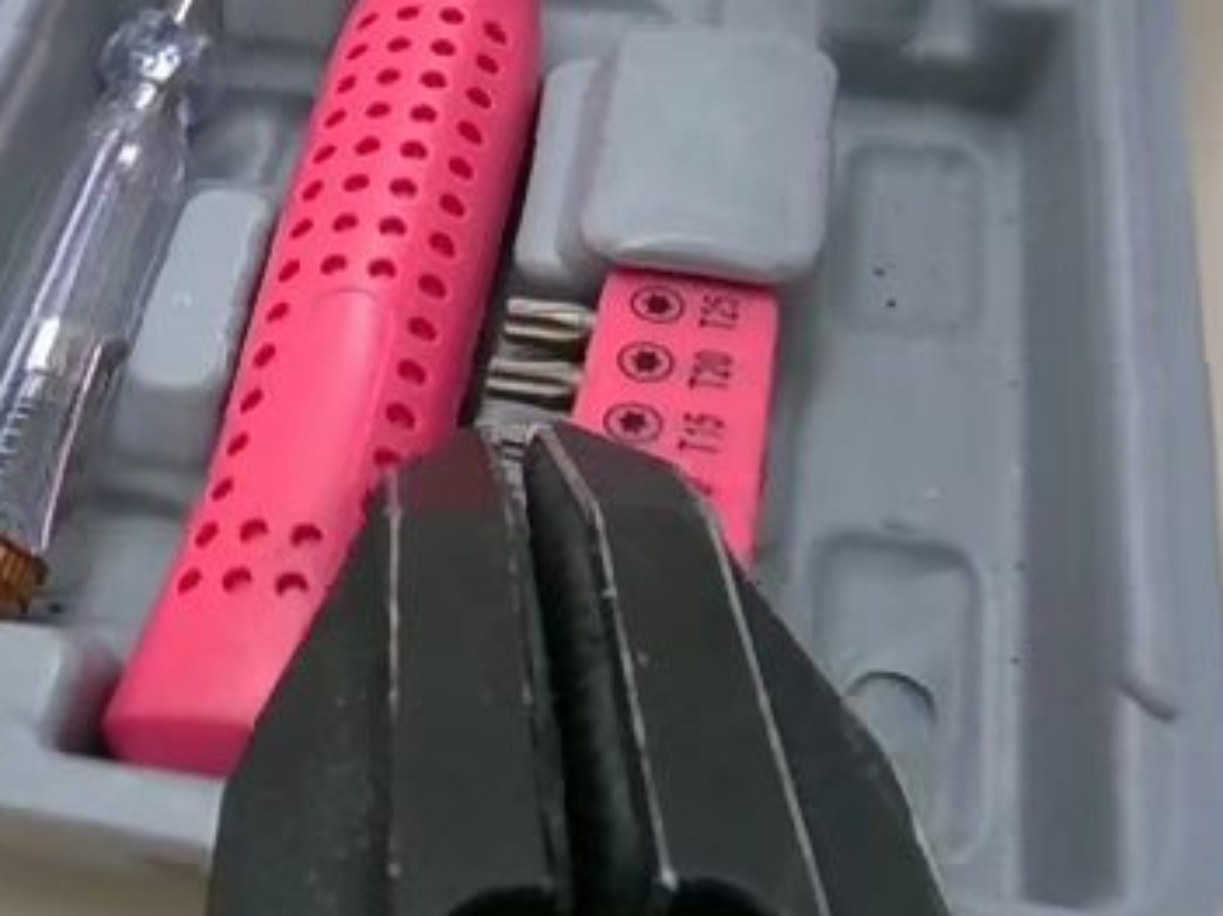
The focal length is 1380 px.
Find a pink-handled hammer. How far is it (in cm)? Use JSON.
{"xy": [343, 322], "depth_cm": 11.9}
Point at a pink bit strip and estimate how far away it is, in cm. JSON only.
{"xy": [684, 395], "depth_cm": 11.6}
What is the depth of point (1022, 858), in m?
0.106
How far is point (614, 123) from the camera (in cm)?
12.9
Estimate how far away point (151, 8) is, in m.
0.152
